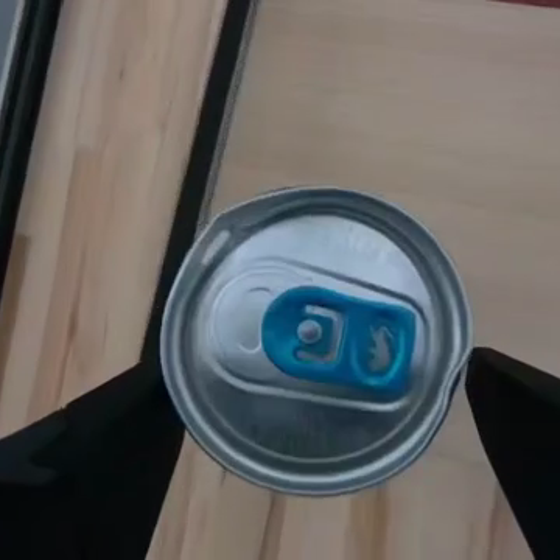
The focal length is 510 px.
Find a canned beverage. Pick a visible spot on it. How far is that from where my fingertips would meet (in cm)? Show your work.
Where the fingertips would meet: pixel (336, 372), depth ≈ 11.0 cm
Canned beverage: pixel (319, 327), depth ≈ 8.9 cm
Forward = object depth − fingertip depth = 8.9 − 11.0 = -2.1 cm
Right of the fingertips ≈ -0.5 cm
Down from the fingertips ≈ -1.1 cm
Straight-line distance = √(forward² + right² + down²) = √((-2.1)² + (-0.5)² + (-1.1)²) = 2.4 cm
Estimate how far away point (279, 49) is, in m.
0.22
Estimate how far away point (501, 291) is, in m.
0.20
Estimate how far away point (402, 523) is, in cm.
33.7
